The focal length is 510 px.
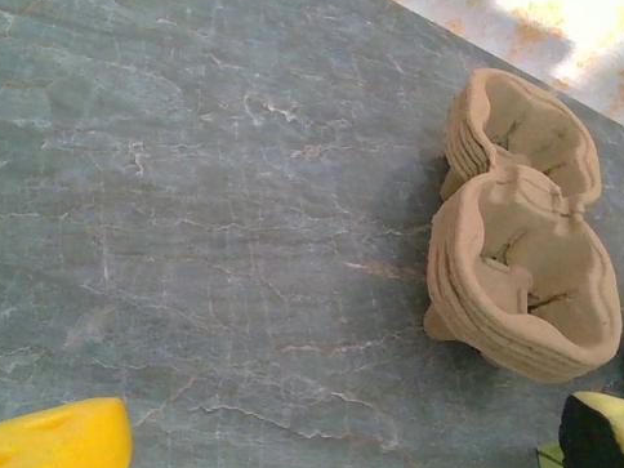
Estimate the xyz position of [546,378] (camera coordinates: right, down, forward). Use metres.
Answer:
(0.118, 0.073, 0.250)

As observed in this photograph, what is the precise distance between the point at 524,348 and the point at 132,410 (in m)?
0.180

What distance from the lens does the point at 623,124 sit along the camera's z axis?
0.567m

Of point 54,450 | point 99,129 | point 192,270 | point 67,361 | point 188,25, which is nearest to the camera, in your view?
point 54,450

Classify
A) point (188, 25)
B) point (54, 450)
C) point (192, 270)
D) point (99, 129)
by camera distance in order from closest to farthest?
point (54, 450) < point (192, 270) < point (99, 129) < point (188, 25)

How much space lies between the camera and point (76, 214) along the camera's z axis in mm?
256

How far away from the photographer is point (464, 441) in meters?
0.271

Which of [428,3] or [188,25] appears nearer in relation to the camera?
[188,25]

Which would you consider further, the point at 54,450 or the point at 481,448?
the point at 481,448

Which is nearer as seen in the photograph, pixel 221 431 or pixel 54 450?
pixel 54 450

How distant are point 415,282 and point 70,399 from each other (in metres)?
0.198

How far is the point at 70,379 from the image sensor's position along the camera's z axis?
0.713 ft

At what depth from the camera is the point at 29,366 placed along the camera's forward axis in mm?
214

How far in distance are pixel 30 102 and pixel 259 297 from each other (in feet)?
0.536

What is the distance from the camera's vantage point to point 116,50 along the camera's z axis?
32.2 centimetres

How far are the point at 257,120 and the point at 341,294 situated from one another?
0.130 m

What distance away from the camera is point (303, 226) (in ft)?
1.001

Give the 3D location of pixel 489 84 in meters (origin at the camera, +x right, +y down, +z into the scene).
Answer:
(0.123, -0.104, 0.346)

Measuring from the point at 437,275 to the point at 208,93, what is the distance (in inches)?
7.43

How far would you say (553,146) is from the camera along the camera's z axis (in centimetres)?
36.4

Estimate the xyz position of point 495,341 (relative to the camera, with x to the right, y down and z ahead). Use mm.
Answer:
(88, 51, 238)

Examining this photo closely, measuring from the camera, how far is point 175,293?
25.5cm

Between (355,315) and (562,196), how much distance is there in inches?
6.52
